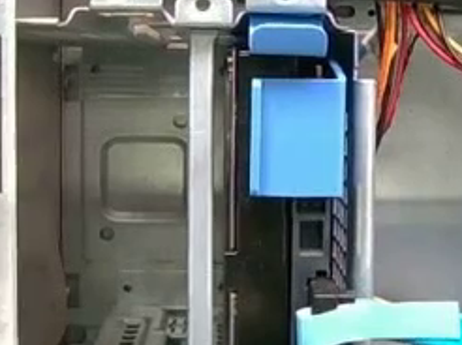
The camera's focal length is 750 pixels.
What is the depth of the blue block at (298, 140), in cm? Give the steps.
Physical span: about 2.6 cm
Edges: (298, 79), (298, 195)
Span in the image = 195 - 79 = 116 px
Distance from the camera = focal length * physical span / span in the image = 750 * 2.6 / 116 = 16.8 cm
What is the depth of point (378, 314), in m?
0.16
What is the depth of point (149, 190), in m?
0.32
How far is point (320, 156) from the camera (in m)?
0.16
